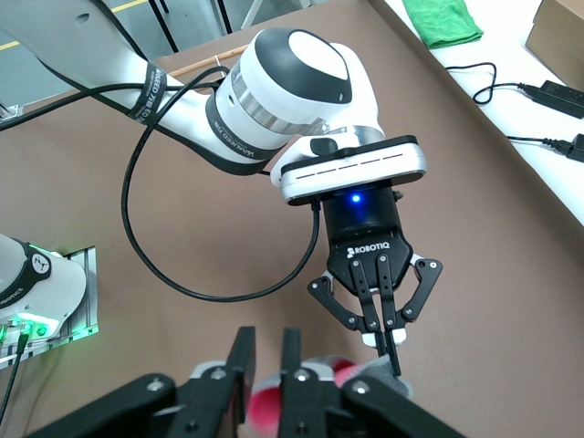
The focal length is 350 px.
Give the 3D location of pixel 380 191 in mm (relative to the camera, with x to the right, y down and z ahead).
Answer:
(89, -30, 365)

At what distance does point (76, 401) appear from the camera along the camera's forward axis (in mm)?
617

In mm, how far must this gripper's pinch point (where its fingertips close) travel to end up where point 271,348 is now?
483

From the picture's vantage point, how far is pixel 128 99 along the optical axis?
0.35 metres

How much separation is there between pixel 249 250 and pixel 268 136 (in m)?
0.38

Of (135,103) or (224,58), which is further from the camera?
(224,58)

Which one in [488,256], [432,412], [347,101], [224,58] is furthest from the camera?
[224,58]

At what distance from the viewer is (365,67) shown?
92.9 cm

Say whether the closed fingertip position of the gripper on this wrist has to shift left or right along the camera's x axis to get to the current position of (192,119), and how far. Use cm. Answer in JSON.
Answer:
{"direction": "left", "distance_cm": 10.0}

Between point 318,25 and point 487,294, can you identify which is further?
point 318,25

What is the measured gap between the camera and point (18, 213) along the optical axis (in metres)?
0.85

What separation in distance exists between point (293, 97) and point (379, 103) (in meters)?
0.60

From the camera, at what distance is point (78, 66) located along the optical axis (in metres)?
0.32

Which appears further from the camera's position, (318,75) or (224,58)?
(224,58)

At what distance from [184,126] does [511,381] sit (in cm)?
60.1

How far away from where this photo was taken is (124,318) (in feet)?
2.23

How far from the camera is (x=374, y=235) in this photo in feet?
1.21

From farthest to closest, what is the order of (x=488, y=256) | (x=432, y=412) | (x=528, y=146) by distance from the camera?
(x=528, y=146) > (x=488, y=256) > (x=432, y=412)

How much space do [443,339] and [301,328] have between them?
239 mm

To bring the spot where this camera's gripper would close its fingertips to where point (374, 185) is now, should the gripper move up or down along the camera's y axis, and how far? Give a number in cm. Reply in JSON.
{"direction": "up", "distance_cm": 9.5}

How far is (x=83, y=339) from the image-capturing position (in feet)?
2.20

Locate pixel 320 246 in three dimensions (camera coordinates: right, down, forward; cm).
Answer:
(5.2, 5.2, 69.8)

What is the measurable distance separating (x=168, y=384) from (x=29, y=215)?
941 mm

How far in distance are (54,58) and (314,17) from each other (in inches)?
36.83

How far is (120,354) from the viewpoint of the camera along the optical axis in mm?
647

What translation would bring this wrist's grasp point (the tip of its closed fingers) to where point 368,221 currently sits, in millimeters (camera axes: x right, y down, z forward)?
(85, -59, 192)

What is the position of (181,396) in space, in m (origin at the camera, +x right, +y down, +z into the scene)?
(-0.036, 0.057, 0.113)
